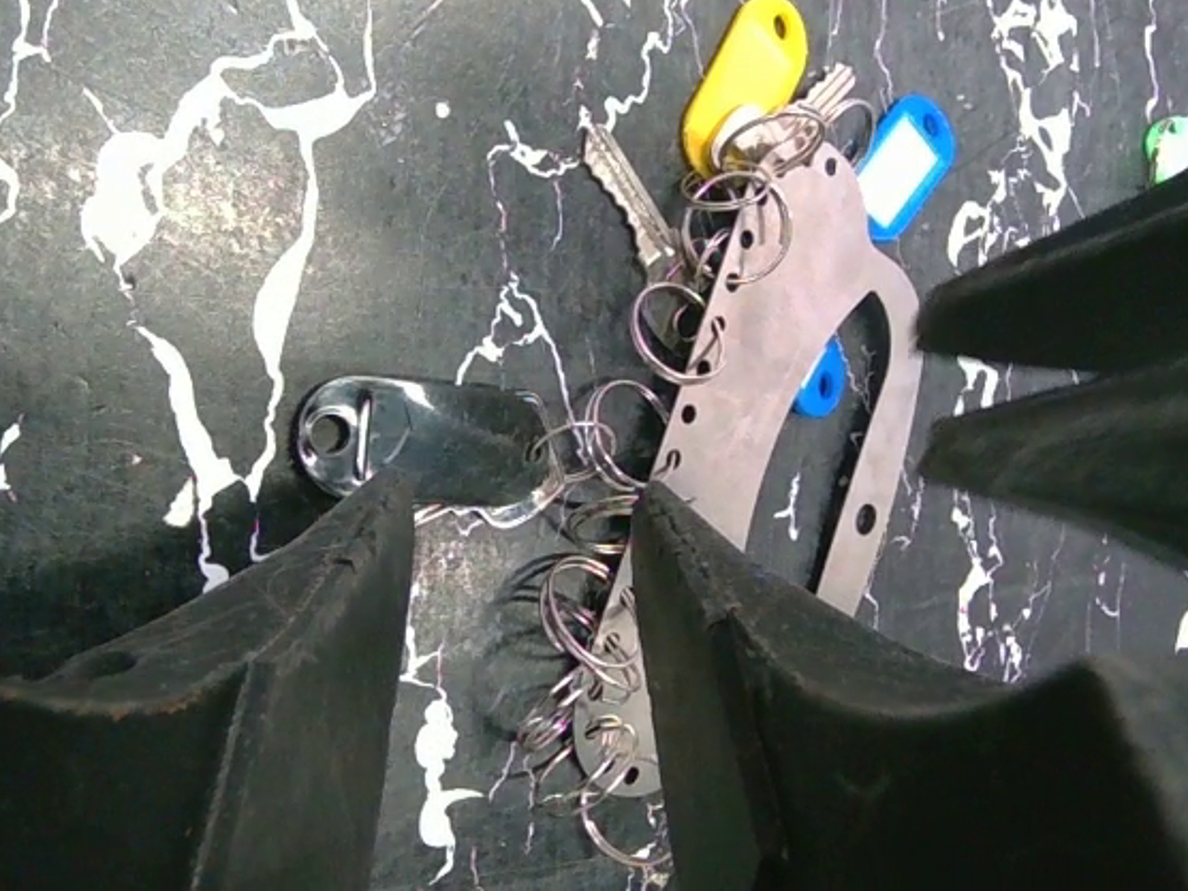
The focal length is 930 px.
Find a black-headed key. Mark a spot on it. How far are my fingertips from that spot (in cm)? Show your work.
Where the fingertips would meet: pixel (517, 497), depth ≈ 14.9 cm
Black-headed key: pixel (415, 439), depth ≈ 16.8 cm
Forward = object depth − fingertip depth = 16.8 − 14.9 = 1.9 cm
Right of the fingertips ≈ -1.9 cm
Down from the fingertips ≈ -0.8 cm
Distance = √(forward² + right² + down²) = √(1.9² + (-1.9)² + (-0.8)²) = 2.8 cm
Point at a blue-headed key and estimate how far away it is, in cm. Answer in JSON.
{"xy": [907, 165], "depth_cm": 23.6}
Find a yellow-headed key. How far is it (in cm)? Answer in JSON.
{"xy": [746, 56], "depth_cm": 20.6}
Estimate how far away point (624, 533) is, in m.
0.196
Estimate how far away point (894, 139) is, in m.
0.233
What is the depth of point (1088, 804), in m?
0.033
